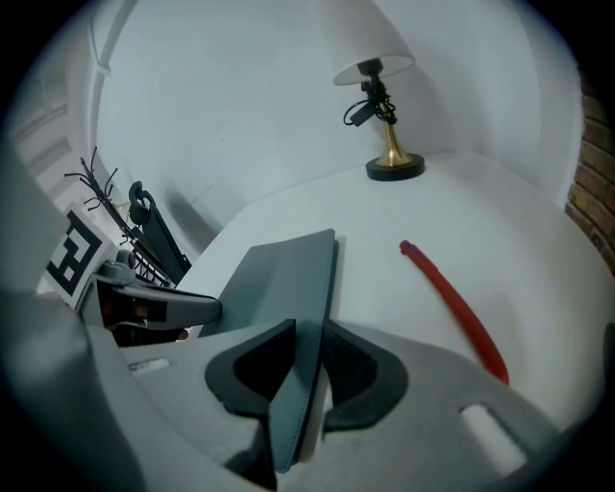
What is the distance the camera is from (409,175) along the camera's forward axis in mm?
235

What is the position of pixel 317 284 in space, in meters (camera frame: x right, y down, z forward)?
(0.009, 0.038, 0.137)

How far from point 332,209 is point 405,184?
14.8 centimetres

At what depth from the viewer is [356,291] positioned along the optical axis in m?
0.13

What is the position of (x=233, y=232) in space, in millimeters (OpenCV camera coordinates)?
(-214, -37, 388)

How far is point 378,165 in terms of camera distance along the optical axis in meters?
0.28

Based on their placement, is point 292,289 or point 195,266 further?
point 195,266

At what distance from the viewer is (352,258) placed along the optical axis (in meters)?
0.16

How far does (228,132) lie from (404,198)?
553mm

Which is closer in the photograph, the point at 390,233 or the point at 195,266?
the point at 390,233

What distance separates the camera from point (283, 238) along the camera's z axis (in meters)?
0.25

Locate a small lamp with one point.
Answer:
(384, 107)

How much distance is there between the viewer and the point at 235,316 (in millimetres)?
145

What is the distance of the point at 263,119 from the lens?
0.34 m

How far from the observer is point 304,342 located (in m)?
0.11

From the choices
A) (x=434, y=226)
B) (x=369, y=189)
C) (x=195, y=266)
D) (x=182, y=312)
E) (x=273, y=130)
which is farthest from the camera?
(x=273, y=130)

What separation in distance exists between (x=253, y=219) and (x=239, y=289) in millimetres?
268

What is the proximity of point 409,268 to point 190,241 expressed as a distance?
130.4 centimetres
